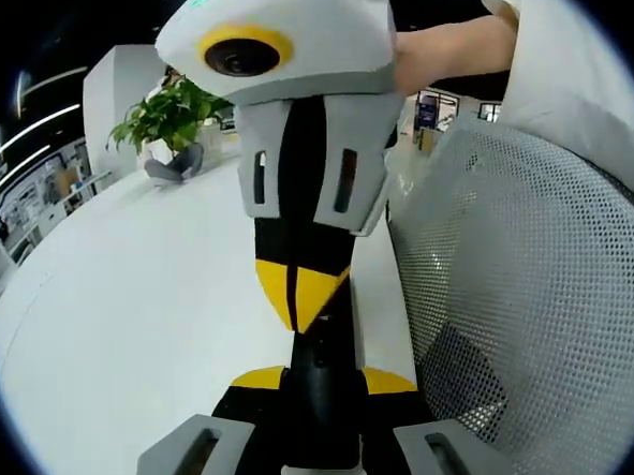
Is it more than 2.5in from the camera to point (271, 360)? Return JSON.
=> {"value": true}
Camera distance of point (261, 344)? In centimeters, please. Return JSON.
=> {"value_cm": 13.6}
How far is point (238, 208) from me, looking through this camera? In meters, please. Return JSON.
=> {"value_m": 0.318}
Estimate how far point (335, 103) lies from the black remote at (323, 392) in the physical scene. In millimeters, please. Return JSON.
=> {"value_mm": 126}
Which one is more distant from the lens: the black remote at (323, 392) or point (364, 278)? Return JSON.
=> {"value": "point (364, 278)"}
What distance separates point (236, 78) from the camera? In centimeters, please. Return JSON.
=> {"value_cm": 6.9}
